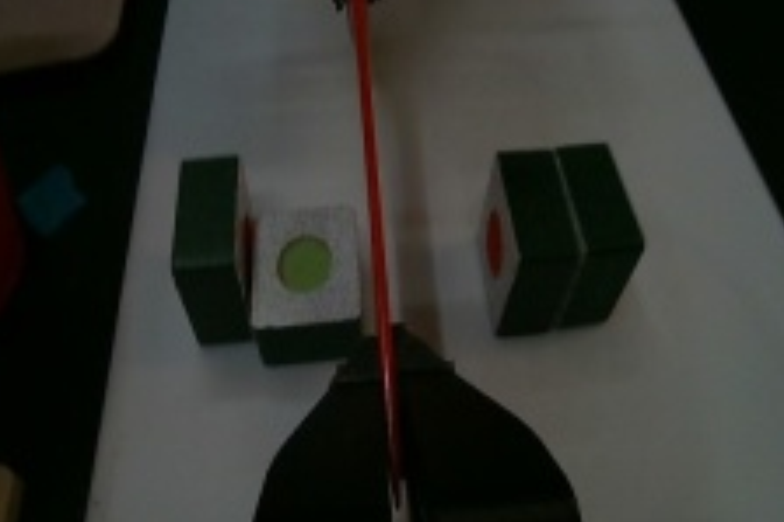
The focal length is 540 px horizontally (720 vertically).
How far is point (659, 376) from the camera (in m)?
0.205
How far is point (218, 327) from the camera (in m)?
0.201
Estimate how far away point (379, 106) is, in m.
0.270
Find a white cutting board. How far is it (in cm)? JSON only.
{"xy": [684, 425], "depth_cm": 19.6}
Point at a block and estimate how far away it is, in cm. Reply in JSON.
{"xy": [306, 285], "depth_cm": 19.2}
